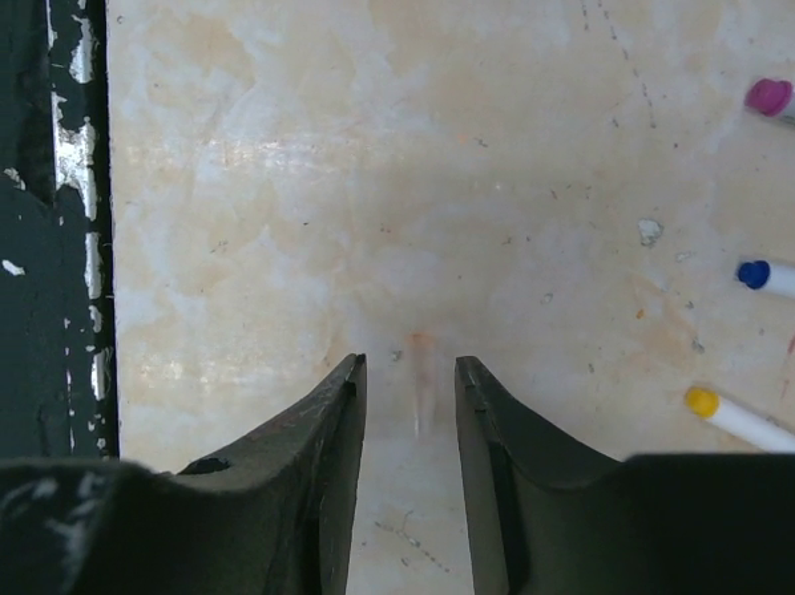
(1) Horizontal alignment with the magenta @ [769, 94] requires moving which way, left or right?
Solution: right
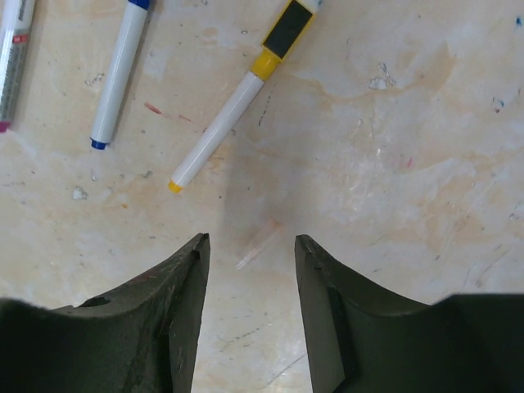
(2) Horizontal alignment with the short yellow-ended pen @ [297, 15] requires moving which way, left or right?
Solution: right
